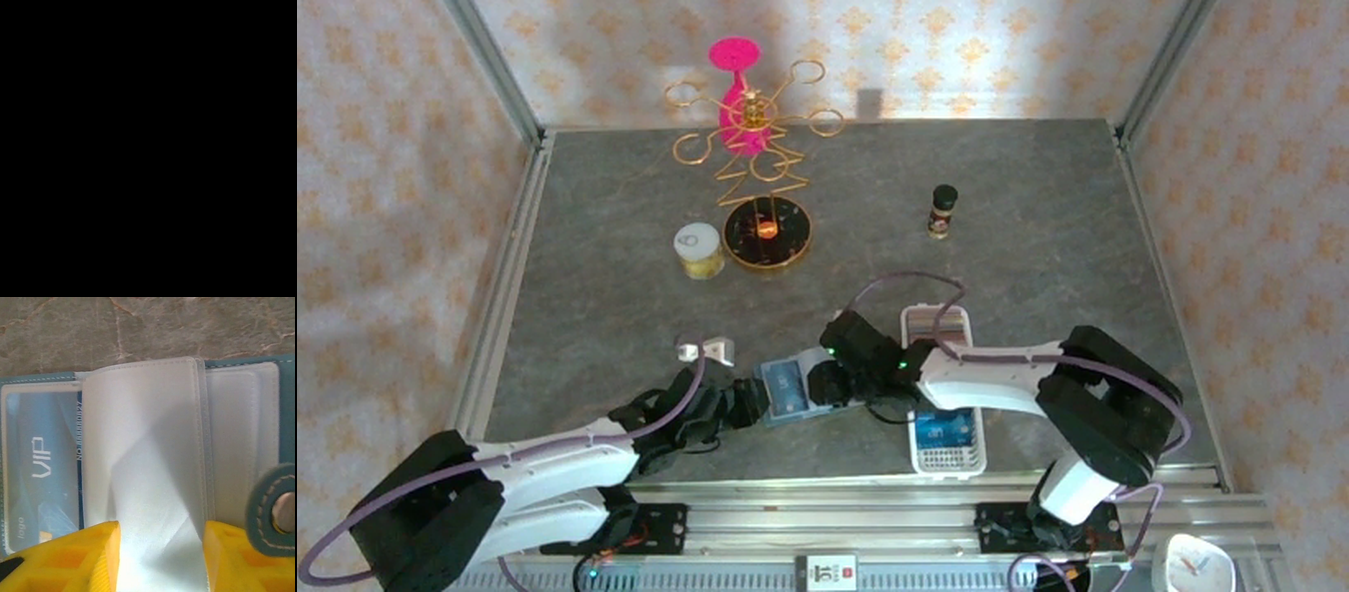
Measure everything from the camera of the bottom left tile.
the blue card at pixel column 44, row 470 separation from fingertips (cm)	6.7
